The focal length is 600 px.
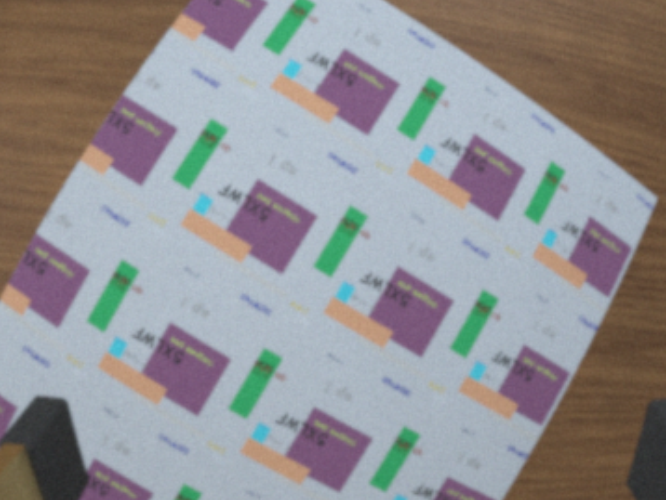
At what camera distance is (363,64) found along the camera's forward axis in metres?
0.223

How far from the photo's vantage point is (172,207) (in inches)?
8.31

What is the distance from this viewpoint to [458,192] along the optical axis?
22.6cm

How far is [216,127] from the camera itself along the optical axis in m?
0.214

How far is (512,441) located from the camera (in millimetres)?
226

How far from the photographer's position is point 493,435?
225mm

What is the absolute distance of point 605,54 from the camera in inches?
9.38
